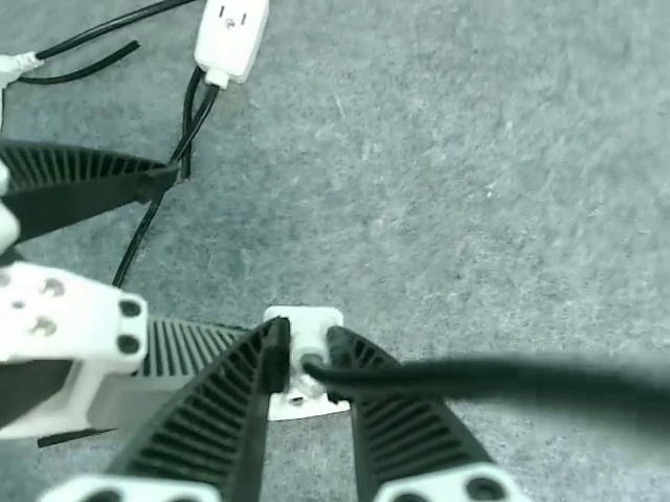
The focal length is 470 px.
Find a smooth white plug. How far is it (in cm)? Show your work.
Location: (233, 23)
Edges: (199, 31), (257, 47)
Apparent span = sqrt((257 - 199)^2 + (47 - 31)^2) = 60 px
Actual span ≈ 3.0 cm
Distance = focal length * actual span / apparent span = 470 * 3.0 / 60 = 23.5 cm
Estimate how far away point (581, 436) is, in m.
0.211
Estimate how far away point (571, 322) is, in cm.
21.8
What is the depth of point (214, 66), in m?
0.248
